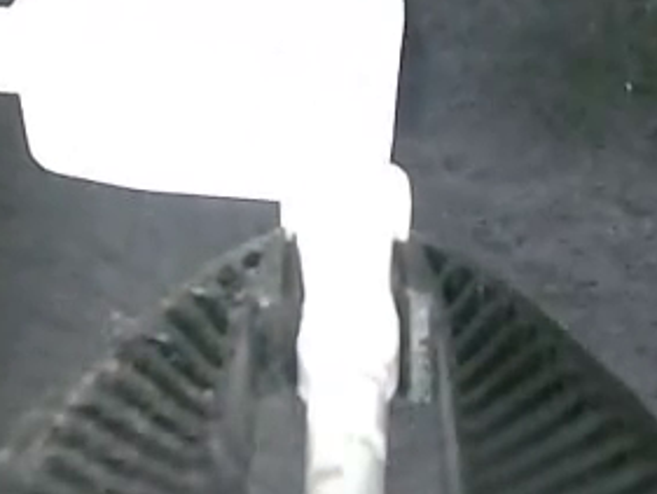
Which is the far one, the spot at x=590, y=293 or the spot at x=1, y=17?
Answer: The spot at x=590, y=293
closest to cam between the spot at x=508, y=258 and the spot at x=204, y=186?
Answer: The spot at x=204, y=186
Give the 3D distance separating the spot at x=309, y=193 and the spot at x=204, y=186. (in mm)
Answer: About 17 millimetres
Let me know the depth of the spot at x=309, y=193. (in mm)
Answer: About 134 millimetres
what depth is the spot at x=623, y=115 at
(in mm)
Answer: About 150 millimetres
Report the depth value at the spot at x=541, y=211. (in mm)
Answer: About 164 millimetres
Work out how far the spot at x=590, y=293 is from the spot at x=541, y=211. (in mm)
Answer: About 20 millimetres
